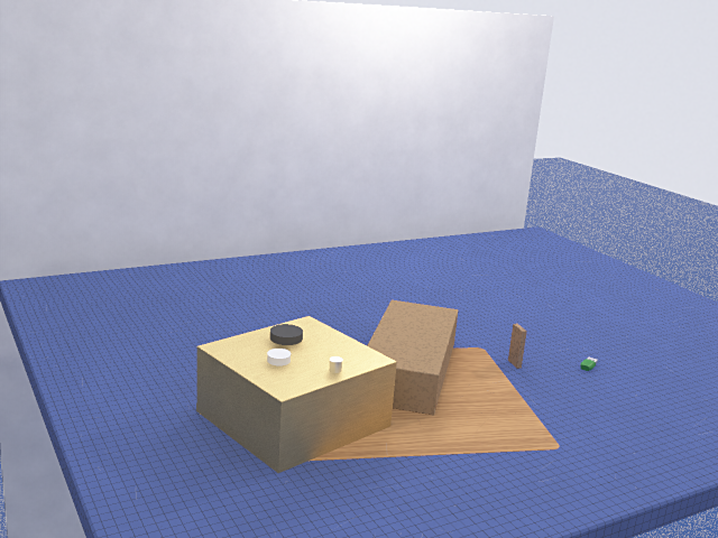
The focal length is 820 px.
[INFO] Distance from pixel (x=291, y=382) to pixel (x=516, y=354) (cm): 34.9
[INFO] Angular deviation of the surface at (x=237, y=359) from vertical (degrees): 90
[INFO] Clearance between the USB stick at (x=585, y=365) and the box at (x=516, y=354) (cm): 7.5
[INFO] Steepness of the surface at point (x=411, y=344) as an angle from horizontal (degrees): 0
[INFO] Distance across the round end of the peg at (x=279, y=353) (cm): 2.3
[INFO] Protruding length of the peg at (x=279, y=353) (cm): 0.8
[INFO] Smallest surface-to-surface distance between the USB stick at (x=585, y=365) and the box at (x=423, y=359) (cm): 15.8
